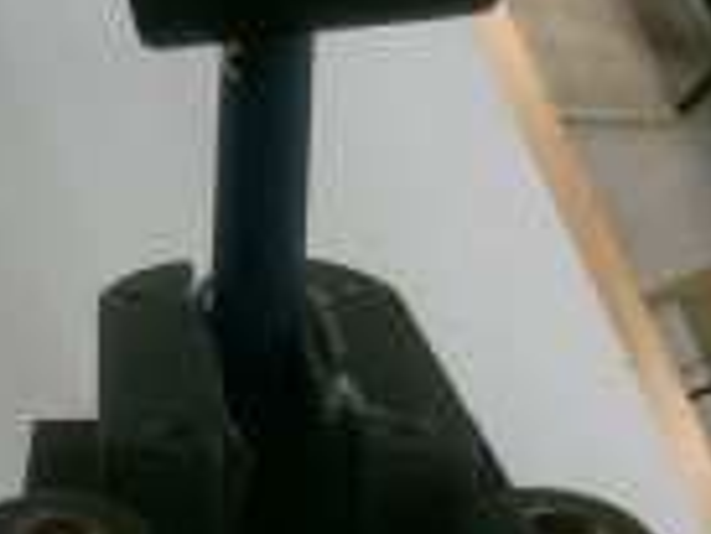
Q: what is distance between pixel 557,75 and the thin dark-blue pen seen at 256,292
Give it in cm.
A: 267.9 cm
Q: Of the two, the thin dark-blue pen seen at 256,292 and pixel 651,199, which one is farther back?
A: Pixel 651,199
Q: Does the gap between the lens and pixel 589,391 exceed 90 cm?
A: Nope
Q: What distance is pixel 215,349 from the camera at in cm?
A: 9.4 cm
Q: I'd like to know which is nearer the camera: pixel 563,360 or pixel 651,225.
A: Pixel 563,360
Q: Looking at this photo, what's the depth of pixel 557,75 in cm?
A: 270.2 cm
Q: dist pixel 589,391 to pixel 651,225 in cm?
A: 246.9 cm
